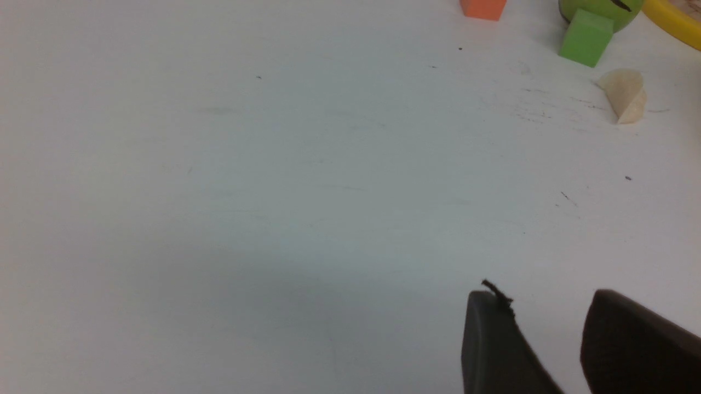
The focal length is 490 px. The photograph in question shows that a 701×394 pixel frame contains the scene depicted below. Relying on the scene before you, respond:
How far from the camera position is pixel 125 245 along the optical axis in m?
0.239

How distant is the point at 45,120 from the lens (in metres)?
0.290

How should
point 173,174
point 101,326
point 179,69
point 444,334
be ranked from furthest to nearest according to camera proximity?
point 179,69 → point 173,174 → point 444,334 → point 101,326

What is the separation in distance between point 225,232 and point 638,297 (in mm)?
227

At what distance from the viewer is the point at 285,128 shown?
0.325 m

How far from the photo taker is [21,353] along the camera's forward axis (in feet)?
0.640

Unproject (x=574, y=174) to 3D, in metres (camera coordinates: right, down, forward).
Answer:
(0.154, -0.020, 0.345)

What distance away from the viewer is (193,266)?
237 mm

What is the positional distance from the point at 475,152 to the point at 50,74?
286 mm

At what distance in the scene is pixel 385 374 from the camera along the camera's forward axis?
0.707 feet

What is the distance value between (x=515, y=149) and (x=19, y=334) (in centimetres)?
30.7

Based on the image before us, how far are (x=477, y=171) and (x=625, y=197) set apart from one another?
103mm

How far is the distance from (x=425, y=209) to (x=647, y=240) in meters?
0.142

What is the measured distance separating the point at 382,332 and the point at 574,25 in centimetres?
36.2

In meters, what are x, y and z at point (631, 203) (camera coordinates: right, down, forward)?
(0.186, 0.000, 0.333)

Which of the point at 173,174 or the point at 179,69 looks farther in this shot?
the point at 179,69

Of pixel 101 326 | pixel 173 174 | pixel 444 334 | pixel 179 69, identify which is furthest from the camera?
pixel 179 69

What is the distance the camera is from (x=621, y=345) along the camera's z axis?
0.103 m

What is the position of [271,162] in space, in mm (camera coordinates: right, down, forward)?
(-49, -25, 299)

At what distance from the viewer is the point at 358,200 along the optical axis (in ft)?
0.950

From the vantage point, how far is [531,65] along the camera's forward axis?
1.484 feet

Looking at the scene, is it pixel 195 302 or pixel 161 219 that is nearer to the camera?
pixel 195 302

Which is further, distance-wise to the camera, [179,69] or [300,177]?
[179,69]
